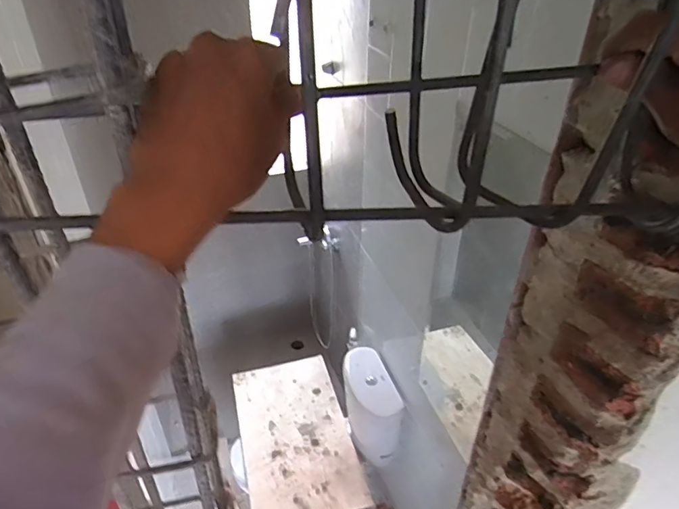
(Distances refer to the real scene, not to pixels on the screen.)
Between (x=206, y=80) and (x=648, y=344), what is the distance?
43.1 cm

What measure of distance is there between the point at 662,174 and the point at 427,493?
1832 millimetres

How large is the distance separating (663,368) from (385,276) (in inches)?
54.33

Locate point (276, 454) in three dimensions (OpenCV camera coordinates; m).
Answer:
(-0.276, 0.858, 2.101)

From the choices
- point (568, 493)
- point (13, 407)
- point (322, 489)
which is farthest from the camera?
point (322, 489)

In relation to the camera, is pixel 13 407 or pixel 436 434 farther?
pixel 436 434

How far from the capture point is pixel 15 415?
17.1 centimetres

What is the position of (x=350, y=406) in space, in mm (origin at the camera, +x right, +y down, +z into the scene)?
(40, 652, 2136)

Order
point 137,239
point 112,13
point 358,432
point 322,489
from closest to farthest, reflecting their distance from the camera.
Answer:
point 137,239 < point 112,13 < point 322,489 < point 358,432

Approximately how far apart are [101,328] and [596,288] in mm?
458

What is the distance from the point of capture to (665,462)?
2.768ft

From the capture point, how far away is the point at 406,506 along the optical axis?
6.854 ft

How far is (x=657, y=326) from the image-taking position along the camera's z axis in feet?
1.50

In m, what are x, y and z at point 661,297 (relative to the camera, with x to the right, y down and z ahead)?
(0.268, 0.037, 0.453)

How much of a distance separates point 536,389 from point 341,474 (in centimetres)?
162.6

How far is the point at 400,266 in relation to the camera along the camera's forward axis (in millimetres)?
1720

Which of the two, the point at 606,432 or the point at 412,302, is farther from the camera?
the point at 412,302

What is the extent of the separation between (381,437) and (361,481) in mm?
193

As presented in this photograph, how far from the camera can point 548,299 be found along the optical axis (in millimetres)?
556

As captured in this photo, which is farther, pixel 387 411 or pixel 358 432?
pixel 358 432

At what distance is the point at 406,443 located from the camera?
1.98m

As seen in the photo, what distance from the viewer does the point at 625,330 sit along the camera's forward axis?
0.48 metres

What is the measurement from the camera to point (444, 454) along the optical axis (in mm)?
1843
